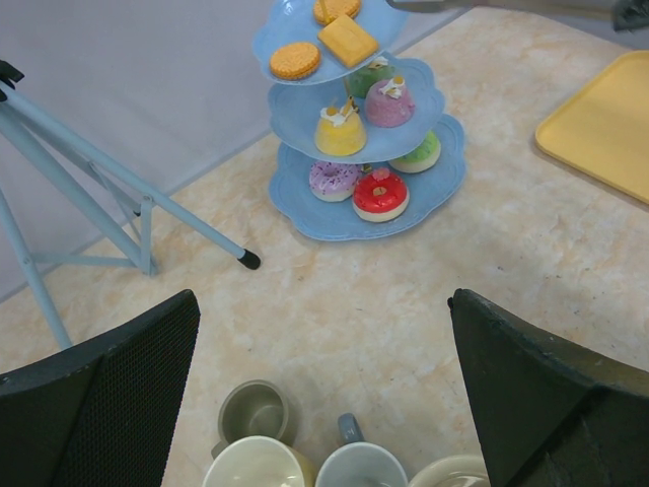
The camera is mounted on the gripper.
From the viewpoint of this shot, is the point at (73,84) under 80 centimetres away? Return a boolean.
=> True
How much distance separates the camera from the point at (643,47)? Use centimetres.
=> 59.9
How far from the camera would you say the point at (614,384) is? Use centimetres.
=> 7.1
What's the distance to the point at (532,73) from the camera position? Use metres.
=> 0.621
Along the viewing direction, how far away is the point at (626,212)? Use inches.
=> 18.3
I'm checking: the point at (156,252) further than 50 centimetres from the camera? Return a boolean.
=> True
